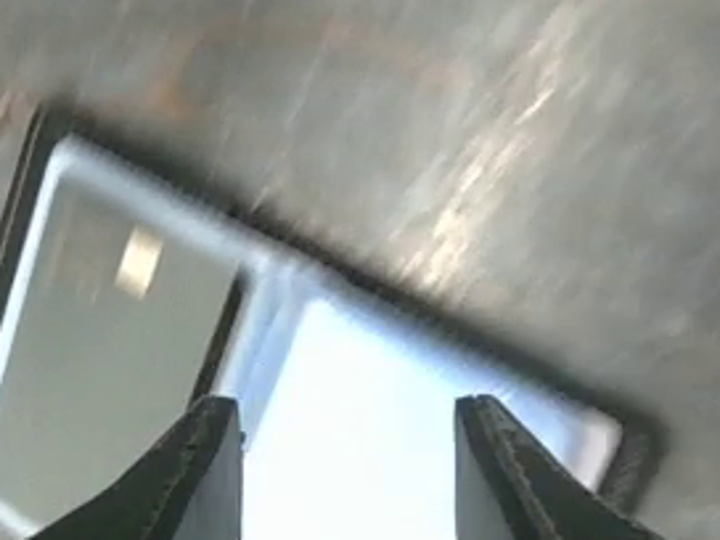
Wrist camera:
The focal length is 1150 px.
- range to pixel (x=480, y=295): 8.8 in
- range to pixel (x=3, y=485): 11.0 in
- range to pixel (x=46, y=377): 10.5 in
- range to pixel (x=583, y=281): 8.4 in
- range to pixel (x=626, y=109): 8.1 in
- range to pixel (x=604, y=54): 8.2 in
